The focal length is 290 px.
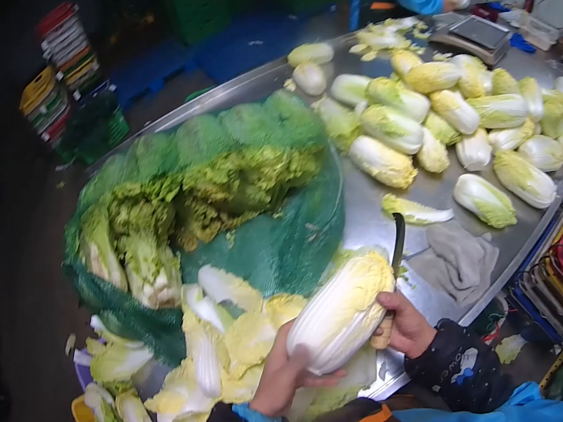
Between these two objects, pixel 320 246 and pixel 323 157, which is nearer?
pixel 320 246

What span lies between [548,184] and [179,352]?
1.06 meters

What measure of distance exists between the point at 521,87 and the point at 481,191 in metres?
0.45

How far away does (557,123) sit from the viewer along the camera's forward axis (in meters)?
0.57

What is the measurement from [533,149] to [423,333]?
0.69m

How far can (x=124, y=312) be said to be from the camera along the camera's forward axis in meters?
0.52

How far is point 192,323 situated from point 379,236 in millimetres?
468

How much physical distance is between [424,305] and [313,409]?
1.058ft

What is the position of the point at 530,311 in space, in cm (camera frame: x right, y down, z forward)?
(103.0, 47.3, 83.4)

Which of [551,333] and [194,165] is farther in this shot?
[551,333]

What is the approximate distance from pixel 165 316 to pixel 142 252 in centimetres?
15.1

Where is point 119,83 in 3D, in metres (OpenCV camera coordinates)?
(-2.169, -1.553, 3.048)

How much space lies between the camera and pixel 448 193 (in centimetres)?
66.9

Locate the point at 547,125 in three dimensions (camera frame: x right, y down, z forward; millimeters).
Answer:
(845, -265, 601)

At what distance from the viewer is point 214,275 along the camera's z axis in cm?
62.6

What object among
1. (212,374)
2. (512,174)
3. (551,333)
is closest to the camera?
(212,374)

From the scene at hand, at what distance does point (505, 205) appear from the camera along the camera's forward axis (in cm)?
54.4

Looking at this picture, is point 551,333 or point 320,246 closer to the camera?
point 320,246

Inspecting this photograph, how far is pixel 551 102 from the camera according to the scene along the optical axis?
22.08 inches

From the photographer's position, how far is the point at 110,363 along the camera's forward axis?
557 millimetres

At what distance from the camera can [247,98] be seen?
105.7cm

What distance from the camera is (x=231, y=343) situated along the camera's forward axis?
51.0 centimetres

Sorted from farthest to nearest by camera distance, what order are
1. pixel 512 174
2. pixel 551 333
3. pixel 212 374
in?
pixel 551 333 → pixel 512 174 → pixel 212 374
